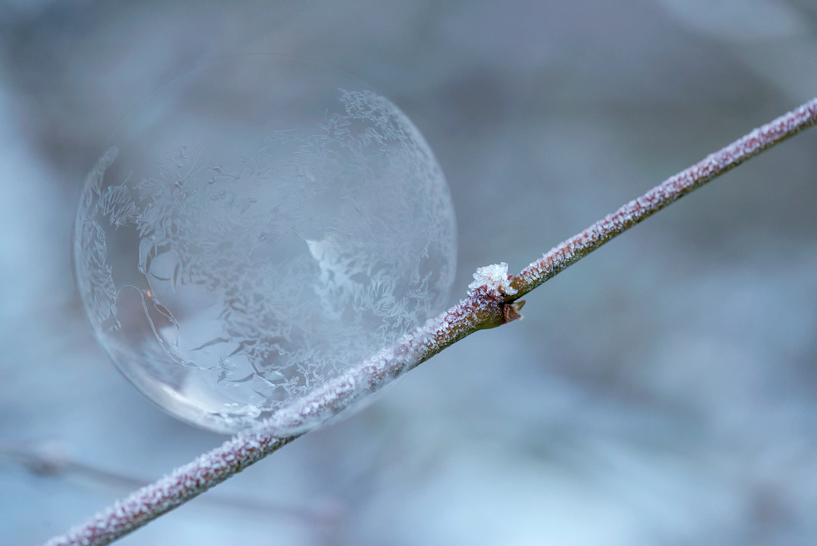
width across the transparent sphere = 1.5 inches.
